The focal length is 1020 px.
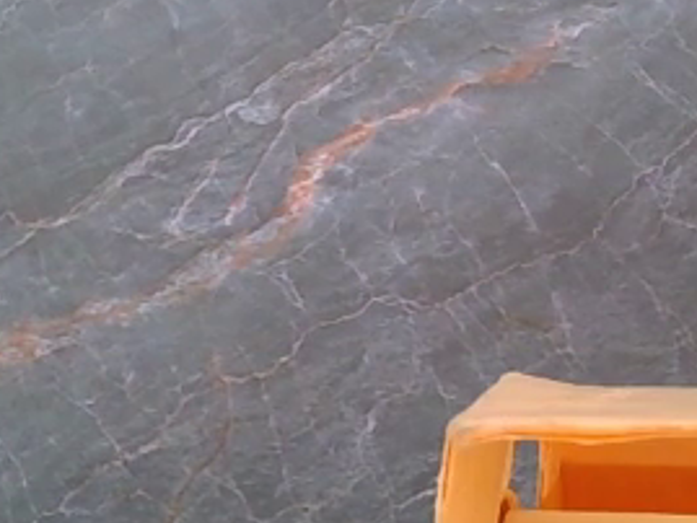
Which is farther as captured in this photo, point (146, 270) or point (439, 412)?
point (146, 270)

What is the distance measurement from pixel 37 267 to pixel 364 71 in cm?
9.4

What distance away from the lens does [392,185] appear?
24.6 cm

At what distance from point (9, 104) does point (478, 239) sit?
131 mm

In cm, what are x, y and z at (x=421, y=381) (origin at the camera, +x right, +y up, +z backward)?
(1.6, -2.6, -21.9)

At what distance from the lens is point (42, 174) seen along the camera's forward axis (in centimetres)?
26.4

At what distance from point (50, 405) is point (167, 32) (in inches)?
4.24

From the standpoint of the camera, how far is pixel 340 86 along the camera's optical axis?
0.862ft

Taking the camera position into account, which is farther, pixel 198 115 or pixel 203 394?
pixel 198 115

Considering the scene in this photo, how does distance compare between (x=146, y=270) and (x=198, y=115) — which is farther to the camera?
(x=198, y=115)

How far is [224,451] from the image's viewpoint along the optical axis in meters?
0.22

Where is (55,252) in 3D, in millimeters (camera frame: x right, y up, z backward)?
(-69, 2, -252)

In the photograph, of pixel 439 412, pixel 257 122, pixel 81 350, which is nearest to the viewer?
pixel 439 412

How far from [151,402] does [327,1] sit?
119 mm

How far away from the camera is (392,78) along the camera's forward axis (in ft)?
0.86

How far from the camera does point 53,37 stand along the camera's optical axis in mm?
287

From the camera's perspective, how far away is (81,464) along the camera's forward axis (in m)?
0.22

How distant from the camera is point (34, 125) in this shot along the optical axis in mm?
273

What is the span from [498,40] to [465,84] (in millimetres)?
17

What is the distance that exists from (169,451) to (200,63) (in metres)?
0.11

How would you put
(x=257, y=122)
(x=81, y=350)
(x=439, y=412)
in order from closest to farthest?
(x=439, y=412)
(x=81, y=350)
(x=257, y=122)

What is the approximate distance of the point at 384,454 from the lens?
212mm

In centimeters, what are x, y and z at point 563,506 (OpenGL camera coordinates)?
(2.3, -2.6, -10.5)
